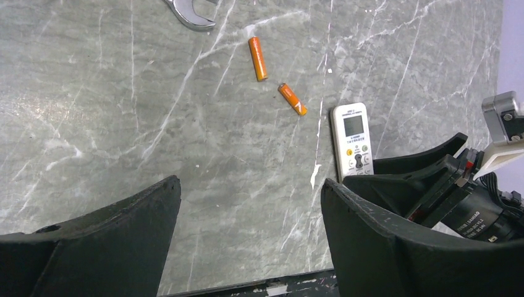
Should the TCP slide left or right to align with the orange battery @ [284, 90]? Right.
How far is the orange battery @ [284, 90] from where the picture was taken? 29.3 cm.
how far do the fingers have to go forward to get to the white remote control 14.5 cm.
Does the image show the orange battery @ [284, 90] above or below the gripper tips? Above.
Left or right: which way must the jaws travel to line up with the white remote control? Right.
